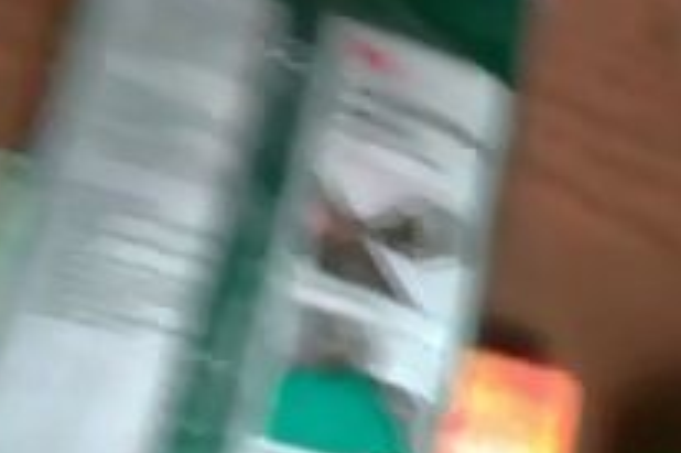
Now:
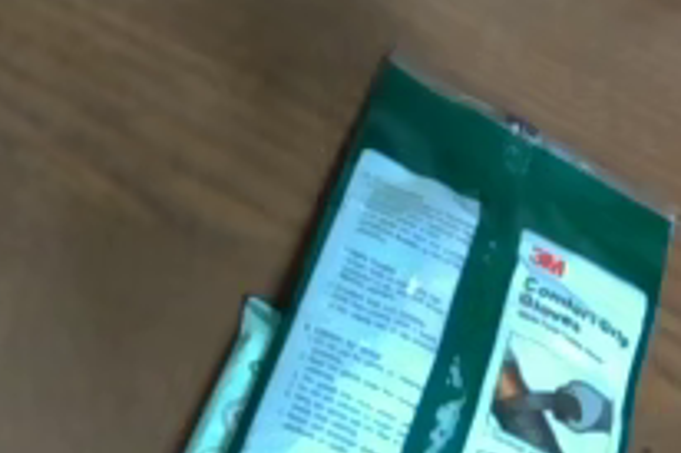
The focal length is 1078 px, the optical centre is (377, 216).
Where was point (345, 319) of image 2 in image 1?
[102, 162]
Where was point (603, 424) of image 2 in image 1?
[449, 246]
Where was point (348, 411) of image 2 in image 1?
[111, 277]
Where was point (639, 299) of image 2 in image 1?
[488, 87]
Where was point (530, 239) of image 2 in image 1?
[342, 29]
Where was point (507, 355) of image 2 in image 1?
[319, 179]
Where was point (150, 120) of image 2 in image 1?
out of view
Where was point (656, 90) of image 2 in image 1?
out of view
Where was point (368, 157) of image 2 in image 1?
out of view
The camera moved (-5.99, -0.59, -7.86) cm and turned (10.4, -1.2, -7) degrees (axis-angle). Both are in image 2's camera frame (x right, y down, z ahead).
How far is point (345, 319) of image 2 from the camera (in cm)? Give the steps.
Same point in image 1: (102, 162)
Lens distortion: small
Corrected for the turn = (102, 162) rotated by (-10.4, 1.2, 7) degrees = (121, 326)
Parallax in x = 121 - 345 = -224 px
Pixels from centre = 121 - 377 = -256 px
Depth = (focal length * move right - pixels from centre * move ahead) / parallax = (1078 * (-5.99) - (-256) * (-7.86)) / (-224) = (-6457.22 - 2012.16) / (-224) = -8469.38 / (-224) = 37.8 cm
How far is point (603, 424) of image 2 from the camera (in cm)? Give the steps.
Same point in image 1: (449, 246)
Lens distortion: small
Corrected for the turn = (449, 246) rotated by (-10.4, 1.2, 7) degrees = (457, 455)
Parallax in x = 457 - 603 = -146 px
Pixels from centre = 457 - 377 = 80 px
Depth = (focal length * move right - pixels from centre * move ahead) / parallax = (1078 * (-5.99) - 80 * (-7.86)) / (-146) = (-6457.22 - (-628.8)) / (-146) = -5828.42 / (-146) = 39.9 cm
